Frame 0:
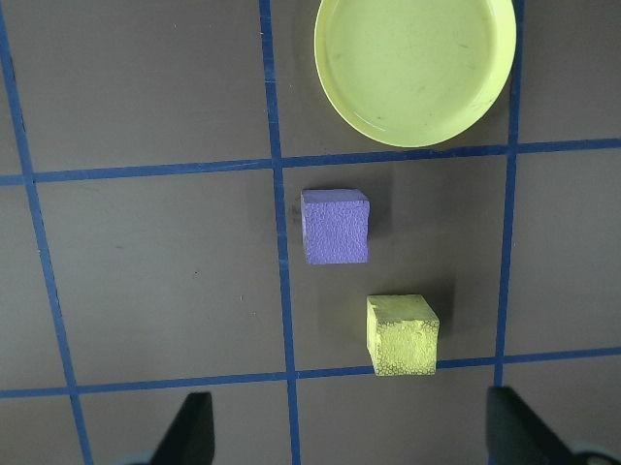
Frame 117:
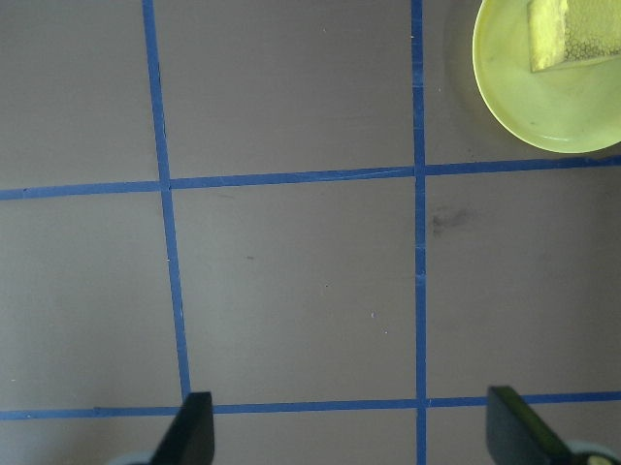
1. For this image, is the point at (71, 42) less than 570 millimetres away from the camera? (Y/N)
Y.
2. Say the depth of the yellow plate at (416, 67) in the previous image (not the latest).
Maybe 427 millimetres.
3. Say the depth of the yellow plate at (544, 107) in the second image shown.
It's 407 millimetres away.
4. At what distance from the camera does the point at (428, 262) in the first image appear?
Close to 480 millimetres.
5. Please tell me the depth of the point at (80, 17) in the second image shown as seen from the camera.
It's about 410 millimetres away.
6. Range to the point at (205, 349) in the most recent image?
Roughly 464 millimetres.
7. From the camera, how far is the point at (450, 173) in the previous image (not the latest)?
Roughly 456 millimetres.
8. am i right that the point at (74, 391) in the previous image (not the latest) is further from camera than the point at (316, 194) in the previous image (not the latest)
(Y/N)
Y.
